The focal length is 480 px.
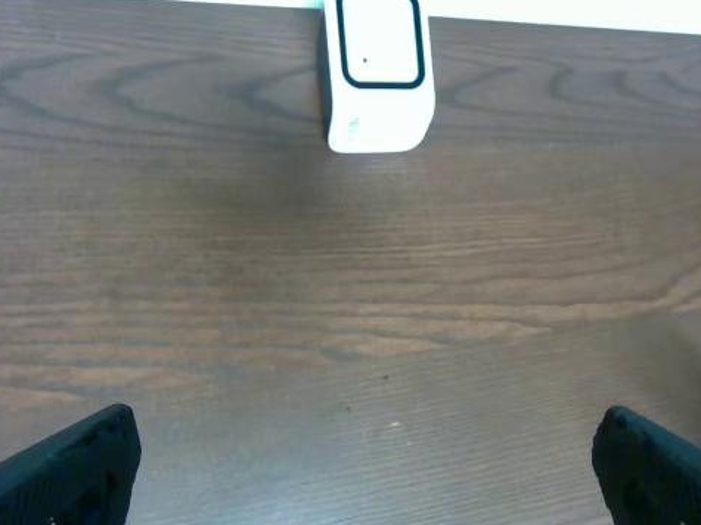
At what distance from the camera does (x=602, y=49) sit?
55.5cm

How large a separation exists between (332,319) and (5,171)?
10.73 inches

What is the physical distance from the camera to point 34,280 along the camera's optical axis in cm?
34.6

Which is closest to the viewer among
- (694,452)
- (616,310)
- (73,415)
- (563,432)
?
(694,452)

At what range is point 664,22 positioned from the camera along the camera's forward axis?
576mm

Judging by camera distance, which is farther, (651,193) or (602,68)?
(602,68)

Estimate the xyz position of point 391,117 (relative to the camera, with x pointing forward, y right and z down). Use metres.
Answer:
(0.398, 0.035, -0.121)

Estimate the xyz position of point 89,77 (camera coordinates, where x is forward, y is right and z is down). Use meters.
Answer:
(0.406, -0.219, -0.155)

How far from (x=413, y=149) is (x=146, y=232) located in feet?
0.803

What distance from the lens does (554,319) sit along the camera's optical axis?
0.425 m

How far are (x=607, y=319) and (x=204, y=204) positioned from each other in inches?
14.69

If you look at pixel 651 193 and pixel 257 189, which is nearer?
pixel 257 189

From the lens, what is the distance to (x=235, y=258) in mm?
382

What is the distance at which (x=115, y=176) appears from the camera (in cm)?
38.3

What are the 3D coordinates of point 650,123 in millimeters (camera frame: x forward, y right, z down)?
(532, 341, -159)

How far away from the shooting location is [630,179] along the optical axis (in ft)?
1.635

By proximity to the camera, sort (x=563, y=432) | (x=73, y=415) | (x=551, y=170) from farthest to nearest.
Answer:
1. (x=551, y=170)
2. (x=563, y=432)
3. (x=73, y=415)

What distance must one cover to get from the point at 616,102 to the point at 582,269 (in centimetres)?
22.0

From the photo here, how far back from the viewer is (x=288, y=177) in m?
0.415

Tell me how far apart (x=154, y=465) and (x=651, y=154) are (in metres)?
0.565

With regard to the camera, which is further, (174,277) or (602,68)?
(602,68)

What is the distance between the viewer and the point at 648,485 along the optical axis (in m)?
0.077

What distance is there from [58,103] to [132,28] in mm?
97
